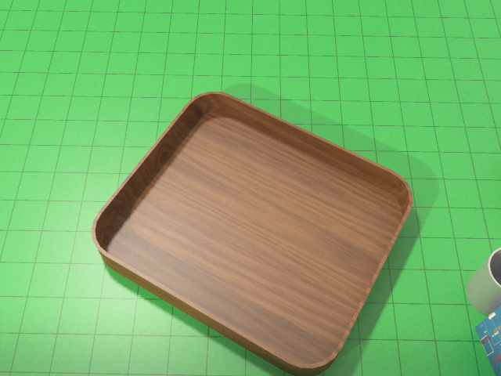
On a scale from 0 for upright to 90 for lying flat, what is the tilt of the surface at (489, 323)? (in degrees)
0

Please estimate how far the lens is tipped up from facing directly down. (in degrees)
30

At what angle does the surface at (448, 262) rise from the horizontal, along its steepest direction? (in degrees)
0

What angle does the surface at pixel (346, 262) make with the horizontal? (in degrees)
0

